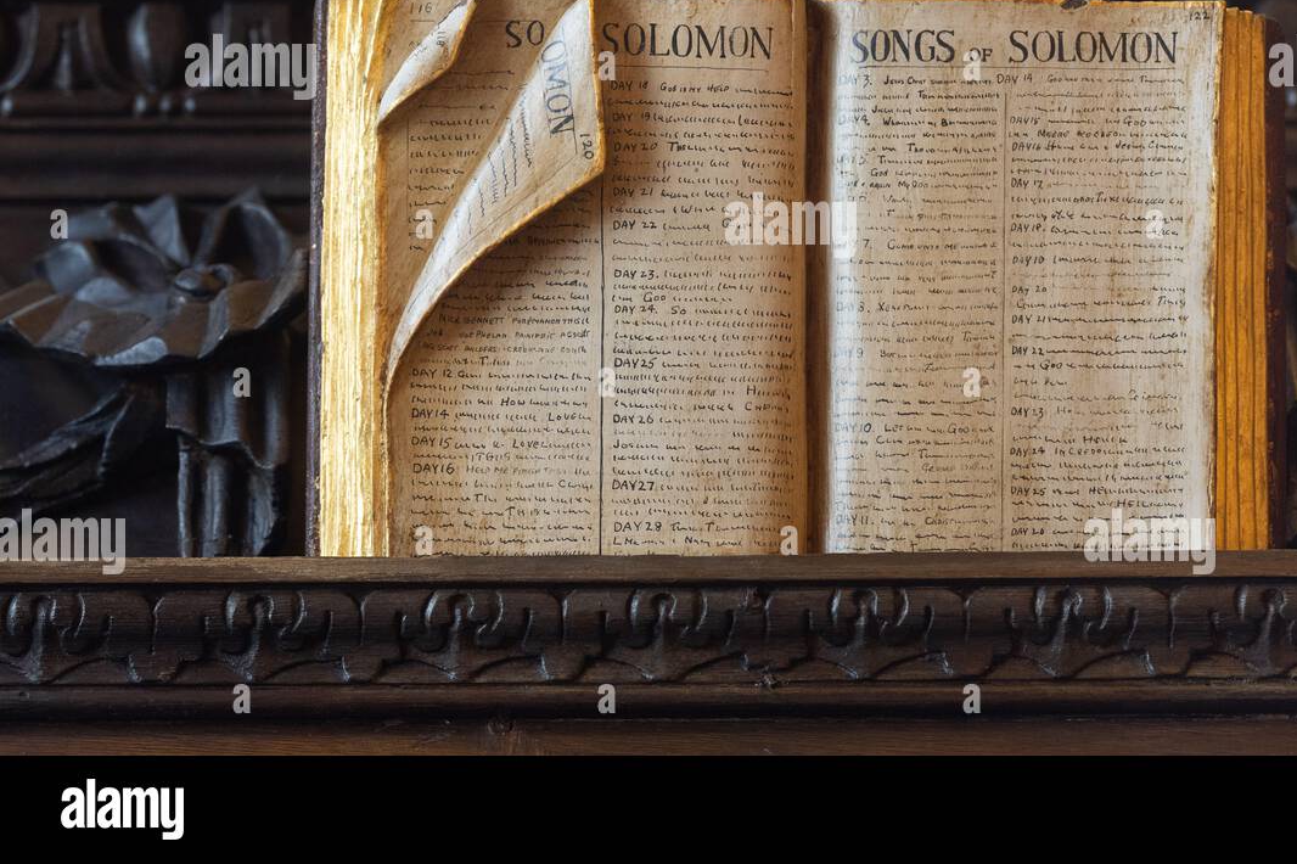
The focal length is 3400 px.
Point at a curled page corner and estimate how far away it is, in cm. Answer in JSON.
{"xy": [507, 160], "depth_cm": 144.6}
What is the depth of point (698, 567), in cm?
140.8
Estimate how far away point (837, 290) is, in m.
1.462
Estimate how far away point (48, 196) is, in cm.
187.6
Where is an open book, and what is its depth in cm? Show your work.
Pixel: (785, 269)
Edges: (318, 269), (1275, 278)
Span in pixels = sqrt((1275 - 318)^2 + (278 - 269)^2) = 957 px
Real span: about 41.0 cm
Depth = focal length * real span / span in pixels = 3400 * 41.0 / 957 = 145.7 cm
